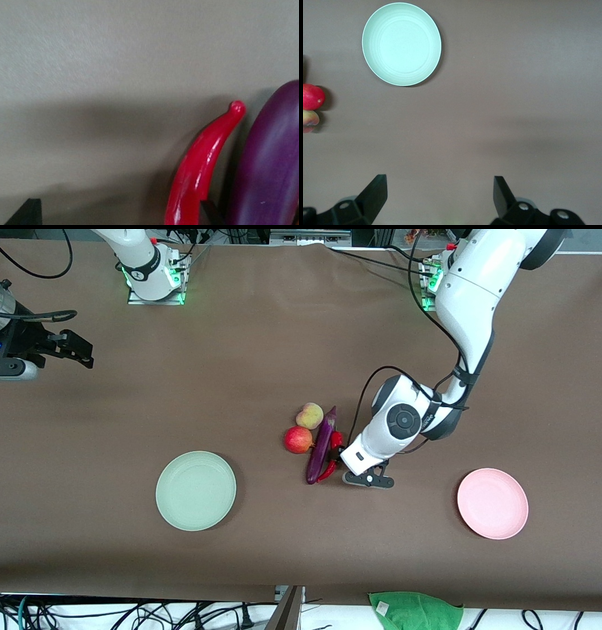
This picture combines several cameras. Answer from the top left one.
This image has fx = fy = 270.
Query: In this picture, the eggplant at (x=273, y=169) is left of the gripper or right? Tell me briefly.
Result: Measured against the claw, the eggplant at (x=273, y=169) lies right.
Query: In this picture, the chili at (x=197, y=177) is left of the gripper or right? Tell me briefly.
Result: Measured against the claw, the chili at (x=197, y=177) lies right.
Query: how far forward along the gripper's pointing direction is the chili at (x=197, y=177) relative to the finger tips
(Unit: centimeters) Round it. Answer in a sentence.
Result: Along where the gripper points, the separation between its tips and the chili at (x=197, y=177) is 1 centimeter.
